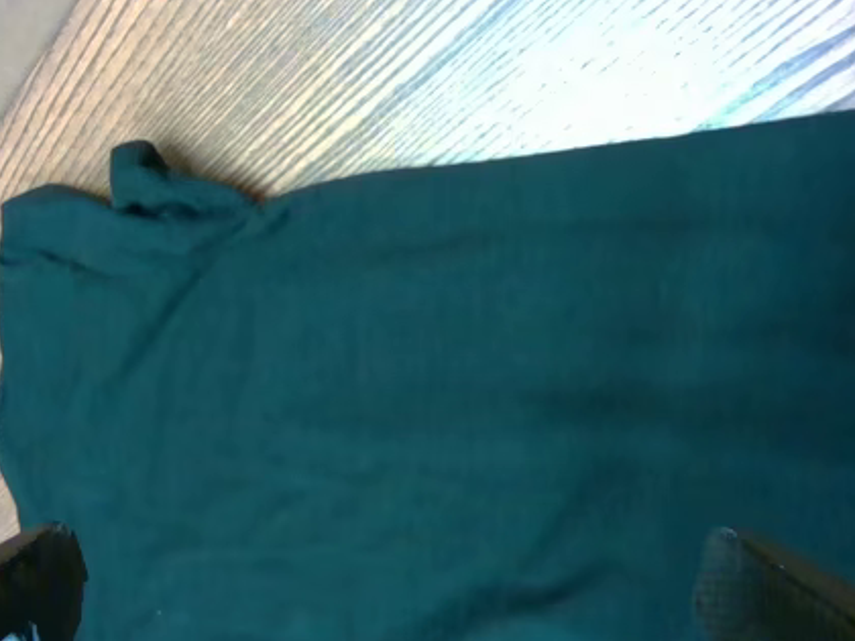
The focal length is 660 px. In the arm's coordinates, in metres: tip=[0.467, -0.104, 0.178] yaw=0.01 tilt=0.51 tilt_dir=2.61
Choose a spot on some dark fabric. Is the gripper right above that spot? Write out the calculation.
Dark fabric: at (402, 399)
Where the gripper would land: (596, 335)
Offset right in the picture: about -0.083 m
Offset up in the picture: about -0.038 m
Picture right, in the arm's axes = (cos(yaw), sin(yaw)) = (cos(0.01), sin(0.01)) = (1.000, 0.010)
Picture up, in the arm's axes = (-sin(yaw), cos(yaw)) = (-0.010, 1.000)
Move = offset right * picture right + offset up * picture up = -0.083 * (1.000, 0.010) + (-0.038) * (-0.010, 1.000) = (-0.083, -0.039) m
Goal = tip + move = (0.467, -0.104) + (-0.083, -0.039) = (0.384, -0.143) m
Length of the move = sqrt((-0.083)^2 + (-0.039)^2) = 0.092 m
Lined up (within 0.02 m)? 0.092 >= 0.02, so no
